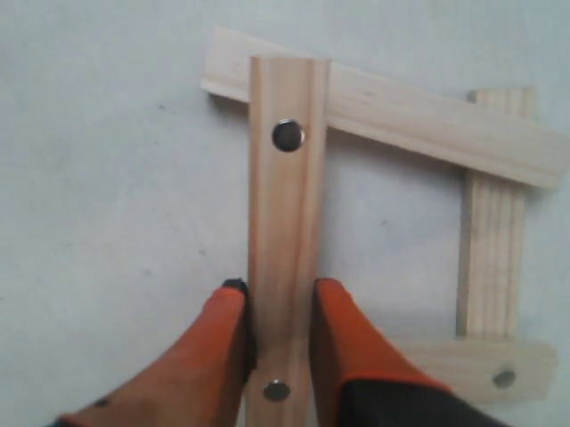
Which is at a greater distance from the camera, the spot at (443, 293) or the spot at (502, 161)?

the spot at (443, 293)

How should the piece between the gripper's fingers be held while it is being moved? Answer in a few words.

Firmly, by its long sides

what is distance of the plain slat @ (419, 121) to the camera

12.4 cm

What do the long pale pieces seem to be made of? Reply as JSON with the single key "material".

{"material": "wood"}

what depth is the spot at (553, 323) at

15.8 cm

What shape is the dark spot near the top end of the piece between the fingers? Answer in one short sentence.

It is round.

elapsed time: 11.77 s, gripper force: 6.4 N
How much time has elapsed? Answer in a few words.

11.77 s

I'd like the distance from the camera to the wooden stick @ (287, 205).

9.6 cm

